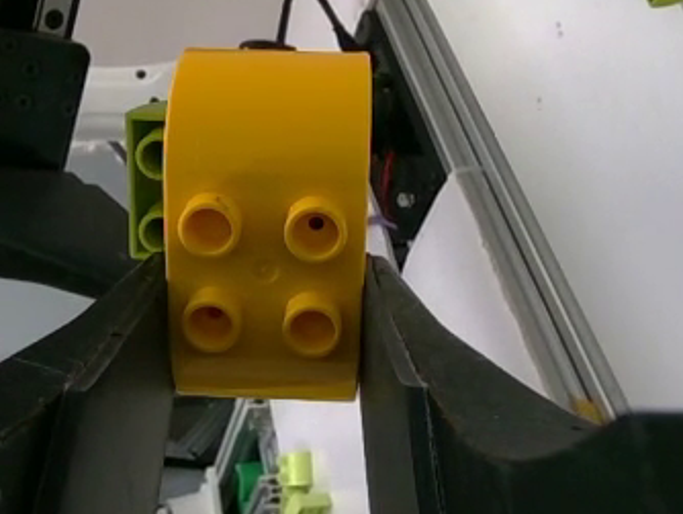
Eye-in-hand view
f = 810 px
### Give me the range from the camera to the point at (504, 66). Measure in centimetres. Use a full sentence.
From the viewpoint of this photo, the point at (504, 66) is 48 centimeters away.

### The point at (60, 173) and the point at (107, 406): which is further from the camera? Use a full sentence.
Comparing how far the point at (60, 173) and the point at (107, 406) are from the camera, the farther is the point at (60, 173).

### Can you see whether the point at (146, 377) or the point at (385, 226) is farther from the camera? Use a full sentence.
Looking at the point at (146, 377) and the point at (385, 226), the one further back is the point at (385, 226).

